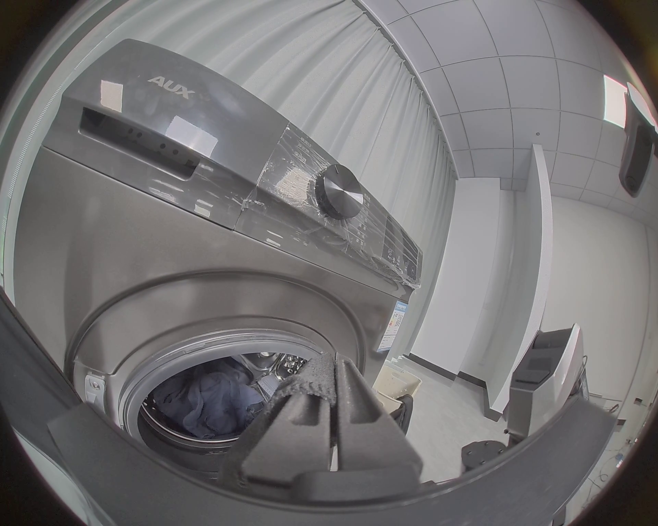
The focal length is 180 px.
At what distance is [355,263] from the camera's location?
0.23 meters

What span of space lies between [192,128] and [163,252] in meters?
0.09

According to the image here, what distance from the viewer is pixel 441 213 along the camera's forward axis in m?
1.96

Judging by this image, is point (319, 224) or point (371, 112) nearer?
point (319, 224)

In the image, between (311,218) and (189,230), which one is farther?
(311,218)

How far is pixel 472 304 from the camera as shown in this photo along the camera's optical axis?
180.2 cm

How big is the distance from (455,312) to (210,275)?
2527 millimetres

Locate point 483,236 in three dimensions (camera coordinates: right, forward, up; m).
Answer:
(2.093, 1.931, 0.351)

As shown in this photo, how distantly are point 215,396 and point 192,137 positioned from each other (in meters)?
0.48

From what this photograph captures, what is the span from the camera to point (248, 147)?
0.393 feet

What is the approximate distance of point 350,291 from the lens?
23.3cm

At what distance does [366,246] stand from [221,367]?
50.6 centimetres

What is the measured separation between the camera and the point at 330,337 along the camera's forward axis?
24.4 cm

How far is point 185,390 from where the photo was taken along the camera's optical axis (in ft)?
0.90

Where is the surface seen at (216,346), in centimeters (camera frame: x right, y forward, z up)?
(-10.6, 14.1, -7.9)

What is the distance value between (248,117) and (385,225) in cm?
22.2

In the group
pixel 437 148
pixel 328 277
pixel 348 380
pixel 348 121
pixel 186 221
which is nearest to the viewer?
pixel 348 380

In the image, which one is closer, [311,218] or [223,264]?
[223,264]

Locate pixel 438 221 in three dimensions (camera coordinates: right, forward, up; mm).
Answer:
(1321, 1915, 499)

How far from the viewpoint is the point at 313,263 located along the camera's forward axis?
0.19 meters

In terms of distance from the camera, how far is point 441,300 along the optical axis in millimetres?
2056

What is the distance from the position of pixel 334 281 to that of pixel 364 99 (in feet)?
4.19

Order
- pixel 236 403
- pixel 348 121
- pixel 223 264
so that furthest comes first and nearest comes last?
pixel 348 121, pixel 236 403, pixel 223 264
